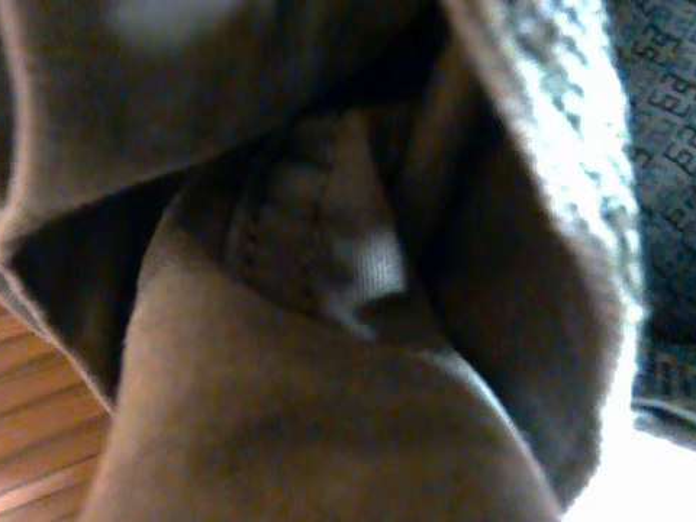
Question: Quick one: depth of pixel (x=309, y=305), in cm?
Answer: 8.1 cm.

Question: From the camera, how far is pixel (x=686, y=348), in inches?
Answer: 5.4 in.

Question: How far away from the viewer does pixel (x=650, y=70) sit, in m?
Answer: 0.130 m.

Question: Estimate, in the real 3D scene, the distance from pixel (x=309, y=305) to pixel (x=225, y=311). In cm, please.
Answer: 1.4 cm.

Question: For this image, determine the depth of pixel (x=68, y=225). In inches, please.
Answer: 3.2 in.

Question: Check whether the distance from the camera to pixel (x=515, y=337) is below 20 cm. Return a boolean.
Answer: True

